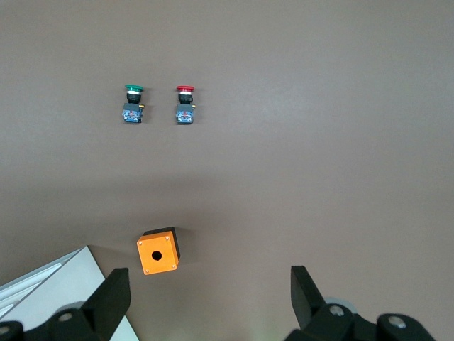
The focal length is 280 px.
Q: What would you say the width of the orange box at (158, 244) is?
A: 0.085 m.
Q: What's the z-distance of the orange box at (158, 244) from the camera?
A: 0.590 m.
